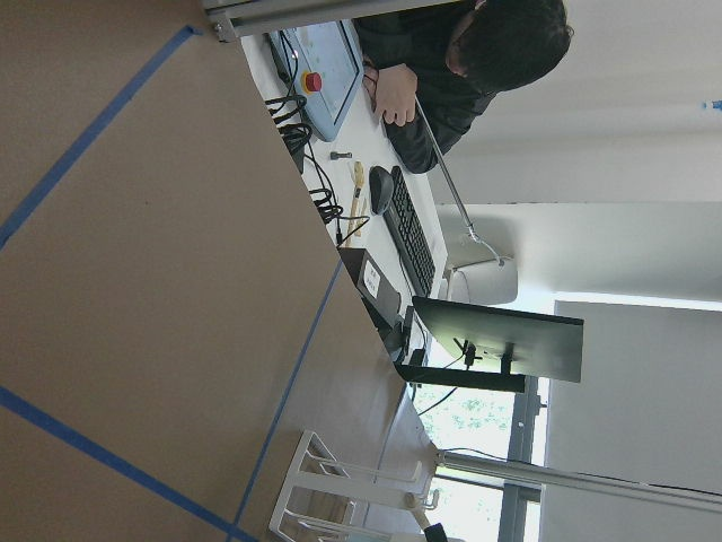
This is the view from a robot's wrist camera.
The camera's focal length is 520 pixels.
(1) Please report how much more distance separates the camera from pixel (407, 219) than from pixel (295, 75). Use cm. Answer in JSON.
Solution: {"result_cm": 55.4}
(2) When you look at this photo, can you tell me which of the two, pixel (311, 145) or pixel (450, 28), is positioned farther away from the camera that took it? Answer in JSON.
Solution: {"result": "pixel (450, 28)"}
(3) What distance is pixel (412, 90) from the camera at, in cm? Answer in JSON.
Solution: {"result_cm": 112.1}
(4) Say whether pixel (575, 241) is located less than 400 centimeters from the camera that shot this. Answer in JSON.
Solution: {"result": true}
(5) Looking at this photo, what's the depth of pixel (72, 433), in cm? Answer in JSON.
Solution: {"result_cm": 39.6}
